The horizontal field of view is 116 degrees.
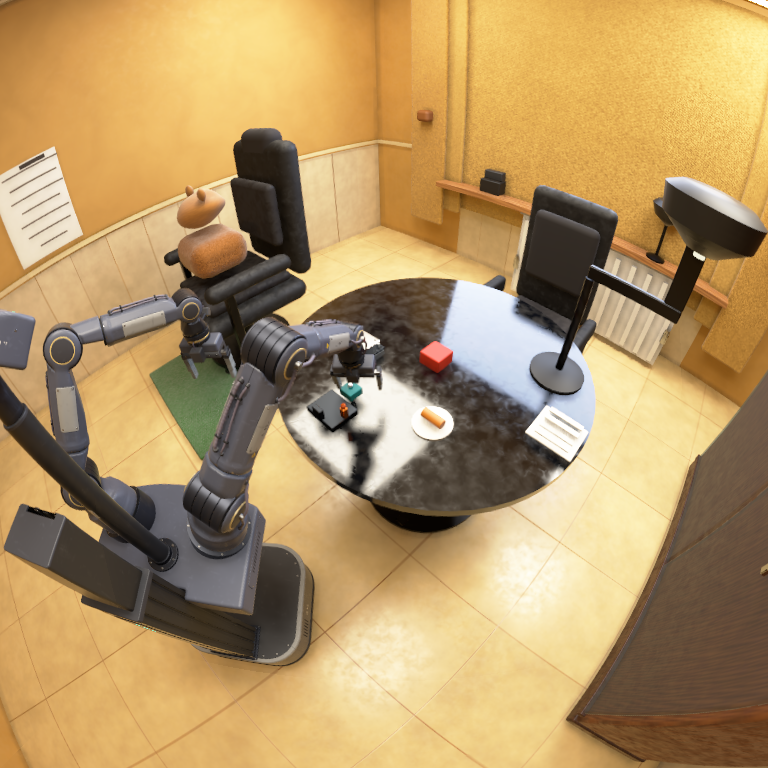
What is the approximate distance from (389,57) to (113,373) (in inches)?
142.71

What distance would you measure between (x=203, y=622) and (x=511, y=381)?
115.3 cm

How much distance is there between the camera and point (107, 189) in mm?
1856

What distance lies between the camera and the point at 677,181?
572 millimetres

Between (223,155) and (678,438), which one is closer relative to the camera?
(678,438)

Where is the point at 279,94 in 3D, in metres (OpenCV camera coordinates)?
(-0.839, -2.326, 2.342)

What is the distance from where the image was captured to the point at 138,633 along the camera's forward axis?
3.952ft

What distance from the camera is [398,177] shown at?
3.423m

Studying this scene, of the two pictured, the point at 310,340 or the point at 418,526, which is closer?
the point at 310,340

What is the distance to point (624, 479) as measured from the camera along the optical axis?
173.4 centimetres

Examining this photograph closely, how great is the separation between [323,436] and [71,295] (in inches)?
95.32

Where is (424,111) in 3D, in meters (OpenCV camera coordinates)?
(0.320, -2.154, 2.447)

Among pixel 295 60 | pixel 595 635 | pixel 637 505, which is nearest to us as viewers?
pixel 595 635

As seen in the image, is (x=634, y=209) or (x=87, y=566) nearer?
(x=87, y=566)

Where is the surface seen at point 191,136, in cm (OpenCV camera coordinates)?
(-139.4, -179.2, 208.6)

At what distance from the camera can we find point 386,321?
1.418 metres

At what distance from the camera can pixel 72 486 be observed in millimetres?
474

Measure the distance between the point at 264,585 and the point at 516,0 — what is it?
3.580 metres

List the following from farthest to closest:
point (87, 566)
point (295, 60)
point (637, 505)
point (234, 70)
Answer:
point (295, 60) > point (234, 70) > point (637, 505) > point (87, 566)

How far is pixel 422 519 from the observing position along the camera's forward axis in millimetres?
1638

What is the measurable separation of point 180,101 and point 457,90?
2.036 metres

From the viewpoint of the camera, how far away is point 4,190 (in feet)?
4.169

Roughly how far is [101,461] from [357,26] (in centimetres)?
401.4
